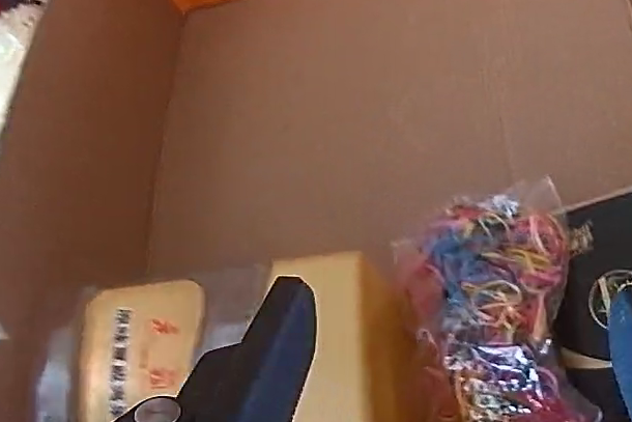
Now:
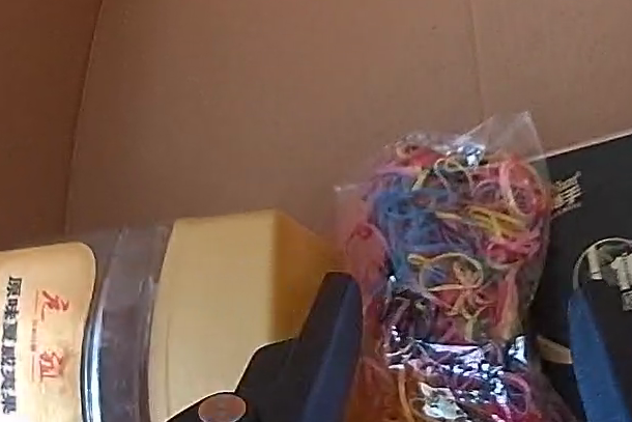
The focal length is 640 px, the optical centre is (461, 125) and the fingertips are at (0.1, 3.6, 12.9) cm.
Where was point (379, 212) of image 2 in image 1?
[436, 255]
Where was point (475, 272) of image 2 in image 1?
[514, 294]
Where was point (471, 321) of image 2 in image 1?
[511, 330]
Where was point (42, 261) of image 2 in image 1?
[151, 296]
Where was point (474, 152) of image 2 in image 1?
[509, 208]
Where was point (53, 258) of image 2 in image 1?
[161, 293]
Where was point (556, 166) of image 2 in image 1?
[573, 217]
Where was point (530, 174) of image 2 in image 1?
[553, 224]
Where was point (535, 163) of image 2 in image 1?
[556, 215]
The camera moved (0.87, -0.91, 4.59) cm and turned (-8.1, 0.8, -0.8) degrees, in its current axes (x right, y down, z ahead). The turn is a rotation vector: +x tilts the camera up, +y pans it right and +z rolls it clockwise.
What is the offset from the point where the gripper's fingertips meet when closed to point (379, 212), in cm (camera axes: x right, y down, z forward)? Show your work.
Match in image 1: (436, 255)
Lens distortion: small
With the camera's turn undone = (436, 255) rotated by (8.1, -0.8, 0.8) degrees = (426, 162)
Disparity in y = 162 − 212 = -50 px
Pixels from centre = 162 − 125 = 37 px
Depth = (focal length × move down − pixels from centre × move ahead) ÷ disparity = (640 × (-0.91) − 37 × 4.59) ÷ (-50) = (-582.4 − 169.83) ÷ (-50) = -752.23 ÷ (-50) = 15.0 cm
Right of the camera = (x − centre x) × depth ÷ focal length = (379 − 461) × 15.0 ÷ 640 = -1.9 cm
Down from the camera = (y − centre y) × depth ÷ focal length = (212 − 125) × 15.0 ÷ 640 = 2.0 cm
Offset = (right, down, depth) − fingertips = (-1.9, 2.0, 15.0) − (0.1, 3.6, 12.9) = (-2.0, -1.6, 2.1) cm
Between the fingers? no
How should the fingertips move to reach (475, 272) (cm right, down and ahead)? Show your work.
Match in image 1: (514, 294)
Lens distortion: small
With the camera's turn undone = (514, 294) rotated by (8.1, -0.8, 0.8) degrees = (502, 201)
Disparity in y = 201 − 272 = -71 px
Pixels from centre = 201 − 125 = 76 px
Depth = (focal length × move down − pixels from centre × move ahead) ÷ disparity = (640 × (-0.91) − 76 × 4.59) ÷ (-71) = (-582.4 − 348.84) ÷ (-71) = -931.24 ÷ (-71) = 13.1 cm
Right of the camera = (x − centre x) × depth ÷ focal length = (475 − 461) × 13.1 ÷ 640 = 0.3 cm
Down from the camera = (y − centre y) × depth ÷ focal length = (272 − 125) × 13.1 ÷ 640 = 3.0 cm
Offset = (right, down, depth) − fingertips = (0.3, 3.0, 13.1) − (0.1, 3.6, 12.9) = (0.2, -0.6, 0.2) cm
Between the fingers? yes
